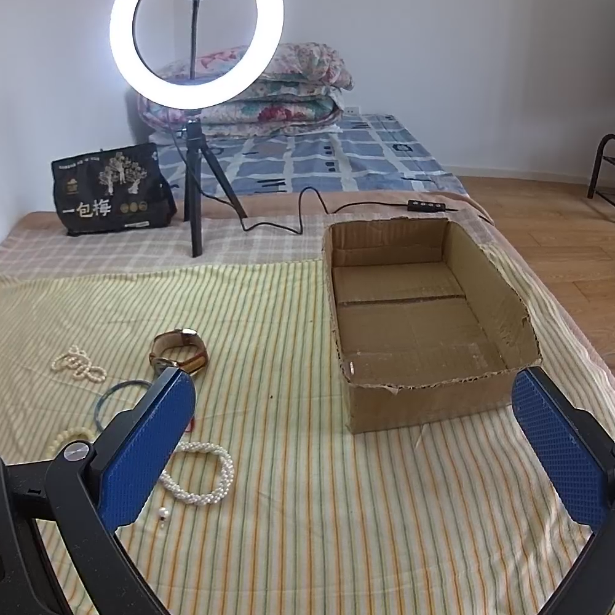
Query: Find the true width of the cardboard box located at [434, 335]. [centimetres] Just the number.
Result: 19.0
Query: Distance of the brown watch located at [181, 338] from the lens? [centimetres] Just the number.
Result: 35.8
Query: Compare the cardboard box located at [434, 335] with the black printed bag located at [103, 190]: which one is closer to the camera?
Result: cardboard box
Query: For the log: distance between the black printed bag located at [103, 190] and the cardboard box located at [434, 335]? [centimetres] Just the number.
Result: 58.6
